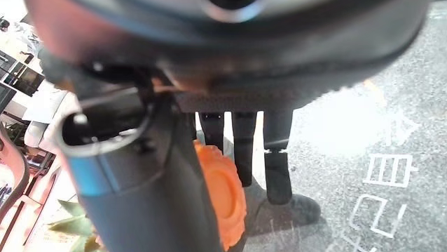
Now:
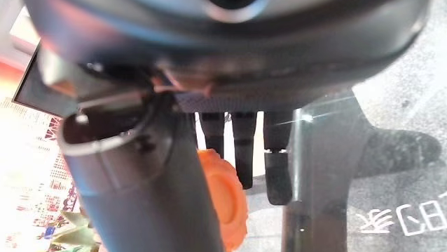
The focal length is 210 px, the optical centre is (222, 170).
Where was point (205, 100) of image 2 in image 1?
on the gripper
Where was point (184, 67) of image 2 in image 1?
on the gripper
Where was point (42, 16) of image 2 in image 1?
on the gripper
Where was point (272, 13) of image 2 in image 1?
on the gripper
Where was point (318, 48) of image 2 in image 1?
on the gripper
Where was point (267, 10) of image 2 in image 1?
on the gripper
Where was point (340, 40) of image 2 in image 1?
on the gripper
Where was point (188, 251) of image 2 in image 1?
on the gripper
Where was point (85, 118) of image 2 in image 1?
on the gripper
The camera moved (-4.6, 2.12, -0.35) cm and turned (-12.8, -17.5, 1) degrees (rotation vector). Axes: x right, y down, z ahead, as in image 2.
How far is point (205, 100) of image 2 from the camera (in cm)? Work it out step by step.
Same point in image 1: it moves with the camera, so can't triangulate
Depth ≈ 6.1 cm
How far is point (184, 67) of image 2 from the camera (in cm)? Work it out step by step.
Same point in image 1: it moves with the camera, so can't triangulate
Depth ≈ 4.9 cm
